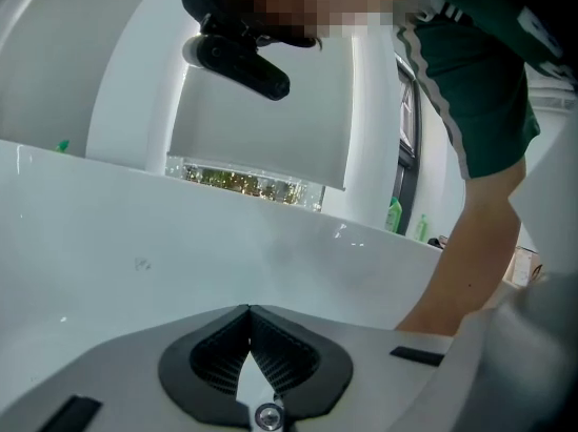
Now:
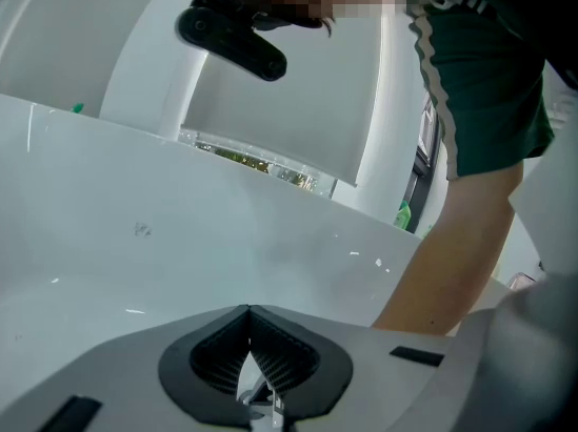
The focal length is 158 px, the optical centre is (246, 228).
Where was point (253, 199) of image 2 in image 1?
[247, 222]
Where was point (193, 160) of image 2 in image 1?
[184, 191]
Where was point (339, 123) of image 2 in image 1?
[321, 131]
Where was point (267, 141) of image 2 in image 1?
[254, 158]
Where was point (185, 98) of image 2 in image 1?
[169, 125]
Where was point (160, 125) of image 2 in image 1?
[147, 155]
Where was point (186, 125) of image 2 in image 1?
[173, 153]
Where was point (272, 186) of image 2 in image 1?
[263, 208]
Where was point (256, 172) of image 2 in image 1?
[246, 197]
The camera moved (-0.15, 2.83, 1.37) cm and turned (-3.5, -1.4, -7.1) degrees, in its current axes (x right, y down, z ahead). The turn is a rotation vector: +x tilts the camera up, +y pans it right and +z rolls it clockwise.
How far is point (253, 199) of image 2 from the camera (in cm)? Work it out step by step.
In image 1: (247, 222)
Lens distortion: small
Corrected for the turn = (247, 222) rotated by (3.5, 1.4, 7.1) degrees = (252, 213)
Disparity in y = 213 - 199 = 14 px
Pixels from centre = 213 - 228 = -15 px
Depth = (focal length · move down - pixels from centre · move ahead) / disparity = (158 · 2.83 - (-15) · 1.37) / 14 = (447.14 - (-20.55)) / 14 = 467.69 / 14 = 33.4 cm
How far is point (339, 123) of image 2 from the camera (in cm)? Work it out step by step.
In image 1: (321, 131)
Lens distortion: too large to triangulate
Depth ≈ 54.4 cm
